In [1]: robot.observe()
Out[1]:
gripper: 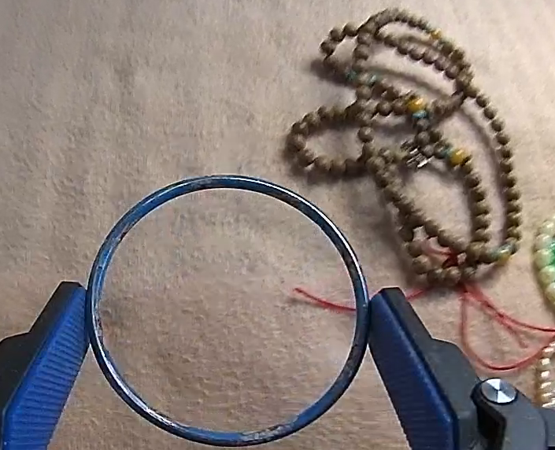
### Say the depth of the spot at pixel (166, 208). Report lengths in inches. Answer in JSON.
{"value_in": 6.6}

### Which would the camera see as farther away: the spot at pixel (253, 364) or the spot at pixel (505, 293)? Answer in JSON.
{"value": "spot at pixel (505, 293)"}

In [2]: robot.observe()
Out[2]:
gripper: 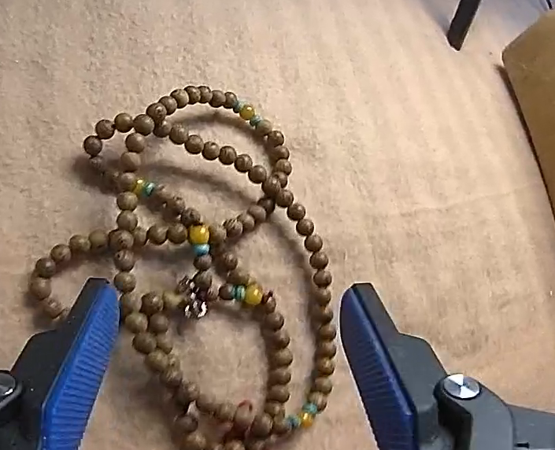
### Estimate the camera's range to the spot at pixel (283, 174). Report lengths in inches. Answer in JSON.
{"value_in": 7.2}

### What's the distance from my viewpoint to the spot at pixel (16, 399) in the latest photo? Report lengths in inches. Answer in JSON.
{"value_in": 2.8}

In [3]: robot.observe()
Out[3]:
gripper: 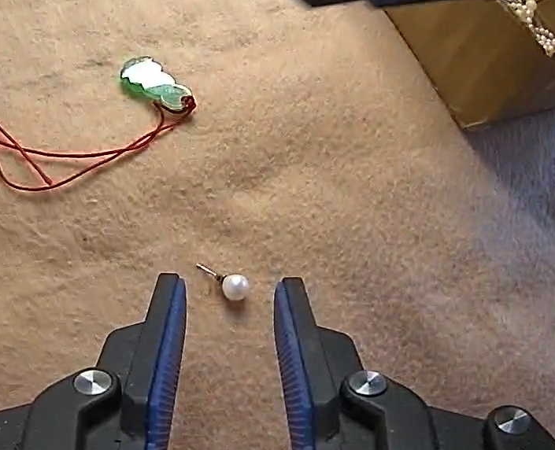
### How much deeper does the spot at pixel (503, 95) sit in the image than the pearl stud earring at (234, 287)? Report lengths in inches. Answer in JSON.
{"value_in": 1.5}

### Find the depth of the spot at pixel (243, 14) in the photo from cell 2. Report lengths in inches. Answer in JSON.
{"value_in": 8.4}

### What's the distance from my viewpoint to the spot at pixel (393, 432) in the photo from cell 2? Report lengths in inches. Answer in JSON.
{"value_in": 3.2}

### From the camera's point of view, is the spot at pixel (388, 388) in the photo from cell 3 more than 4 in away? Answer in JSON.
{"value": false}

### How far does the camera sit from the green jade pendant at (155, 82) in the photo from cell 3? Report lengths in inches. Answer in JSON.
{"value_in": 6.9}

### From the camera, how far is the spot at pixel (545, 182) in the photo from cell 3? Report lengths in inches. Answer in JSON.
{"value_in": 9.0}

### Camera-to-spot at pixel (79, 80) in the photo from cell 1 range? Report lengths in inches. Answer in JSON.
{"value_in": 7.2}

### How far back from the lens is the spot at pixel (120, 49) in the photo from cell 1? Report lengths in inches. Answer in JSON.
{"value_in": 7.6}

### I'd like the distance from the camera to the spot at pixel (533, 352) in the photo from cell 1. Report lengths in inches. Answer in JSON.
{"value_in": 6.6}

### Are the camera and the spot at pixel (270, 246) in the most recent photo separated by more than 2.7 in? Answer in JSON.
{"value": true}

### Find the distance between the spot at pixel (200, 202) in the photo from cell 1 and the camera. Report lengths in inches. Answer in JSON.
{"value_in": 6.8}

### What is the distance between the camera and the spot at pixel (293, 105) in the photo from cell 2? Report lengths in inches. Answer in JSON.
{"value_in": 8.0}

